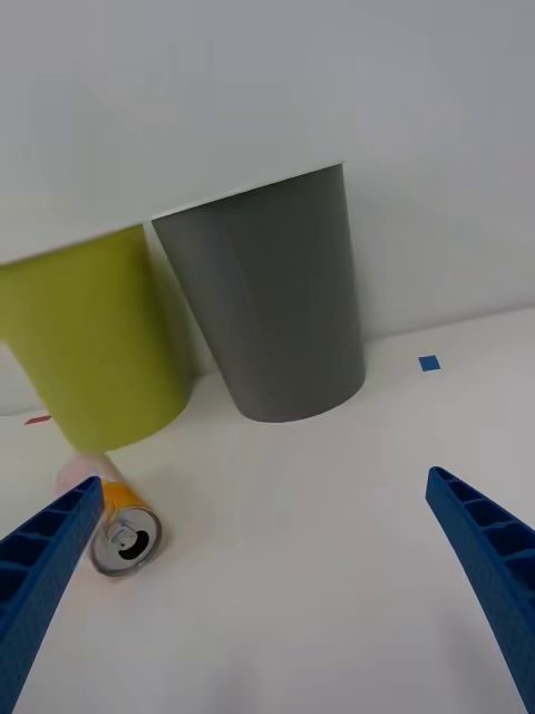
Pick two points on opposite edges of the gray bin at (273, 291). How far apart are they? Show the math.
Physical size ≈ 16.2 cm
Edge pixels: (200, 327), (353, 281)
Size in the image = √((353 - 200)² + (327 - 281)²) = 160 px
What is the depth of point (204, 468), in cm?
41.6
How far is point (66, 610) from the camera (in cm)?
29.6
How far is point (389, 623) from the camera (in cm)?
22.9
